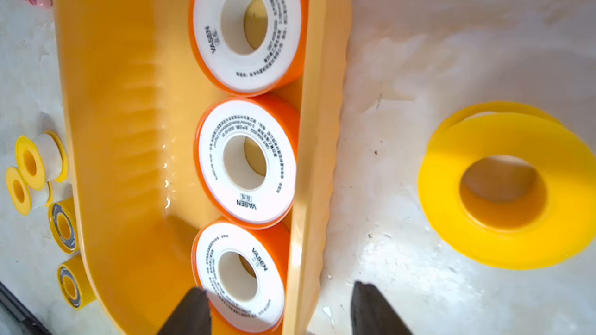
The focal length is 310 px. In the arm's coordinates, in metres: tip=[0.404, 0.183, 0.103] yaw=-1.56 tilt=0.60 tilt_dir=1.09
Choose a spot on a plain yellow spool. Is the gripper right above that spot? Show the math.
Plain yellow spool: at (527, 233)
Going straight down, the gripper lands at: (370, 199)
Error right in the image ≈ 0.064 m
Error up in the image ≈ 0.011 m (measured in the arm's xy plane; from this camera angle, the point appears below the landing spot)
Image right, in the arm's axes = (cos(yaw), sin(yaw)) = (cos(-1.56), sin(-1.56)) = (0.011, -1.000)
Image up, in the arm's axes = (-sin(yaw), cos(yaw)) = (1.000, 0.011)
Move = error right * image right + error up * image up = 0.064 * (0.011, -1.000) + 0.011 * (1.000, 0.011) = (0.012, -0.064) m
Goal = tip + move = (0.404, 0.183) + (0.012, -0.064) = (0.416, 0.119) m
Distance to move = sqrt(0.012^2 + (-0.064)^2) = 0.065 m
Lined up (within 0.02 m)? 0.065 >= 0.02, so no
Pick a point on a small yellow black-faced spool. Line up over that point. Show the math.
Small yellow black-faced spool: at (73, 281)
Going straight down, the gripper lands at: (370, 199)
Error right in the image ≈ -0.322 m
Error up in the image ≈ -0.161 m
Image right, in the arm's axes = (cos(yaw), sin(yaw)) = (cos(-1.56), sin(-1.56)) = (0.011, -1.000)
Image up, in the arm's axes = (-sin(yaw), cos(yaw)) = (1.000, 0.011)
Move = error right * image right + error up * image up = -0.322 * (0.011, -1.000) + (-0.161) * (1.000, 0.011) = (-0.165, 0.320) m
Goal = tip + move = (0.404, 0.183) + (-0.165, 0.320) = (0.239, 0.503) m
Distance to move = sqrt((-0.165)^2 + 0.320^2) = 0.360 m
Already lined up (within 0.02 m)? 0.360 >= 0.02, so no
